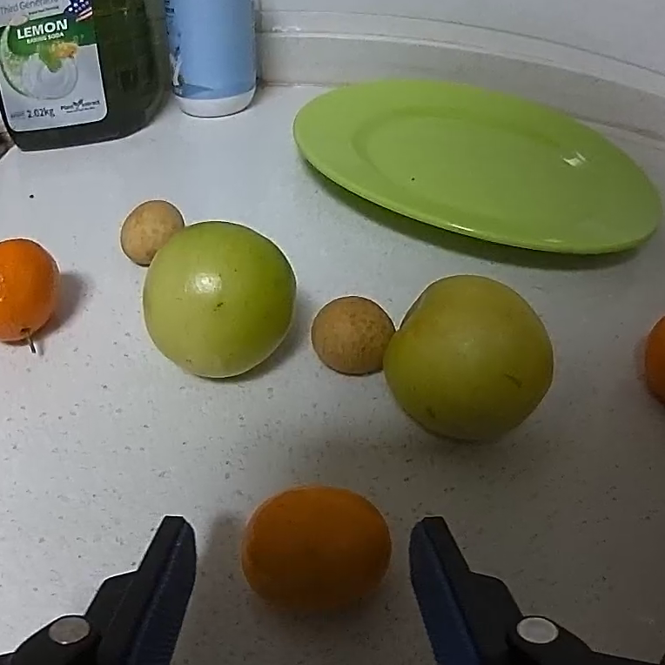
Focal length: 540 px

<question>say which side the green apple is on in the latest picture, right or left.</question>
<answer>Right</answer>
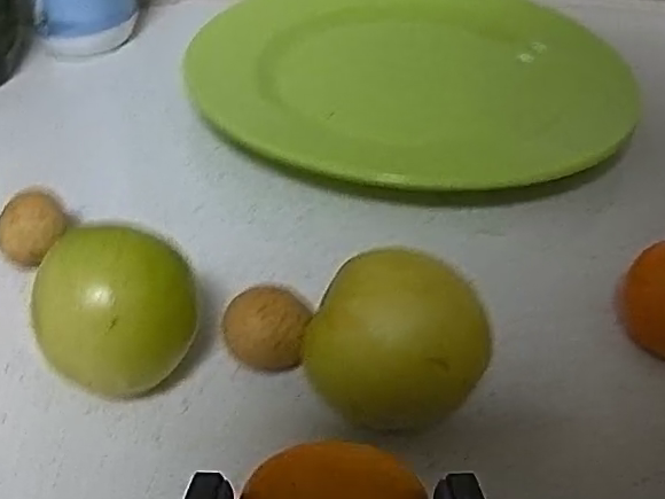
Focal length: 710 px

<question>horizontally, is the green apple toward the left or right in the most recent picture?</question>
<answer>Left</answer>
